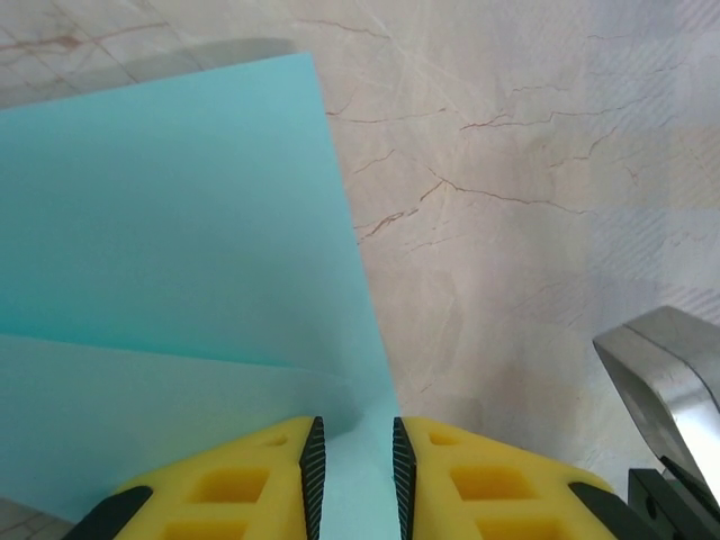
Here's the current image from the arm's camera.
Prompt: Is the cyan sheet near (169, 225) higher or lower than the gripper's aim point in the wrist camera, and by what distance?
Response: 48 millimeters up

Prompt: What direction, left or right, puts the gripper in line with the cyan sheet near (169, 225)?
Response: left

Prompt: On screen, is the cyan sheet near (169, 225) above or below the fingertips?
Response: above

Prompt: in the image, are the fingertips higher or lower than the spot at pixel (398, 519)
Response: higher

